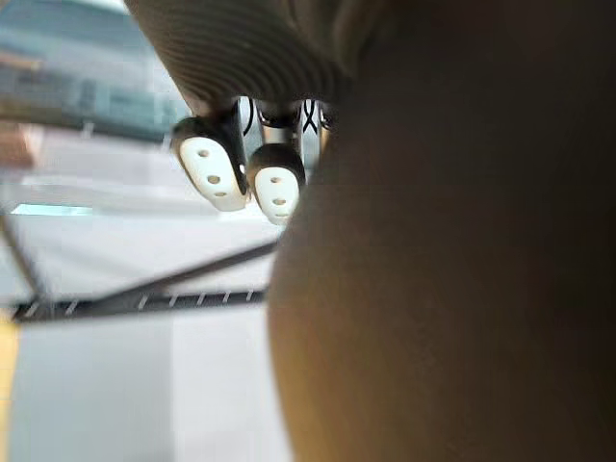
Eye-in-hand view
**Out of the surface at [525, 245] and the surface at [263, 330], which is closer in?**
The surface at [525, 245]

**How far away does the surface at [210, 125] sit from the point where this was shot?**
Approx. 88 millimetres

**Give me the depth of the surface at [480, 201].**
Approx. 47 millimetres

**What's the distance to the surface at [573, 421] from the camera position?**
Approx. 40 millimetres

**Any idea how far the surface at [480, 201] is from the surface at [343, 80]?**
Approx. 41 millimetres

